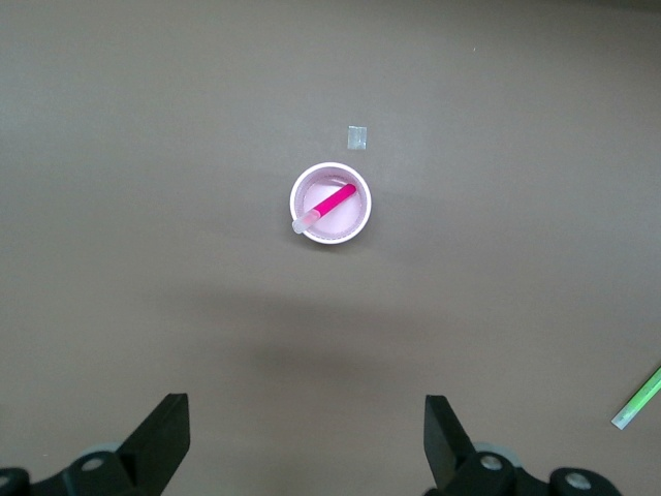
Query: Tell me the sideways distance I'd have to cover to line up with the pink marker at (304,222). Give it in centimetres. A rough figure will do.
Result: Just about 2 cm left.
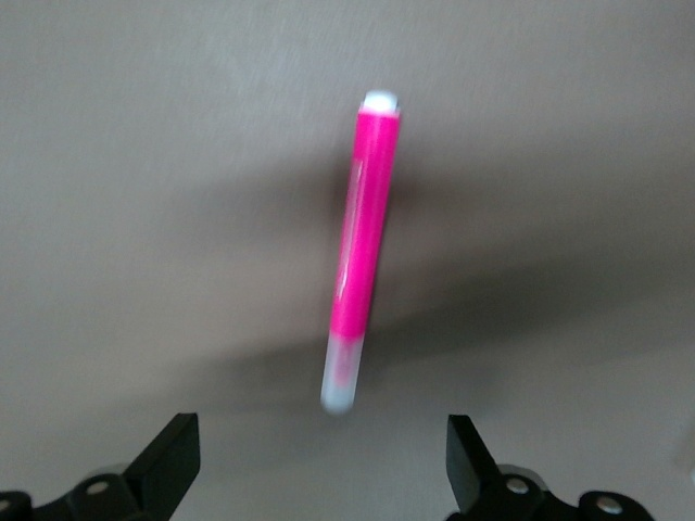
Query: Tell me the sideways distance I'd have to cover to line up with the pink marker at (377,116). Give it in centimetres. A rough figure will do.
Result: Just about 2 cm right.
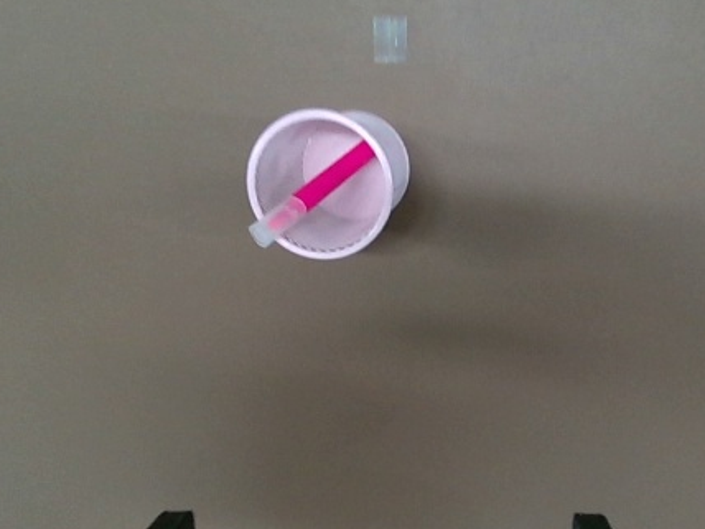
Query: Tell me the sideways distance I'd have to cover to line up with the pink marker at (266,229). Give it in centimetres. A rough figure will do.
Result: Just about 9 cm left.
